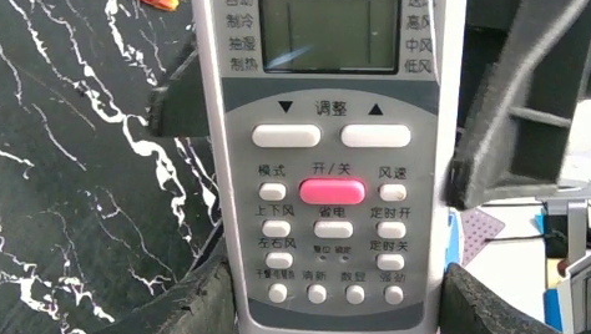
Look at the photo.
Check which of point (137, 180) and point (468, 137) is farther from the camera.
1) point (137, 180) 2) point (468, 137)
1
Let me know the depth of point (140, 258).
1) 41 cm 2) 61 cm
1
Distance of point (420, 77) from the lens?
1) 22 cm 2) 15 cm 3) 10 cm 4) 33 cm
3
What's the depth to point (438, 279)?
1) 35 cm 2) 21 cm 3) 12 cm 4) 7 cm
3
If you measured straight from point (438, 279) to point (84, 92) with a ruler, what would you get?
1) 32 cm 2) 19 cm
1
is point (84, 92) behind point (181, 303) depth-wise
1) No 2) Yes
2
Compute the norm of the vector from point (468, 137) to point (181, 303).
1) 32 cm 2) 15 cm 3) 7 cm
3
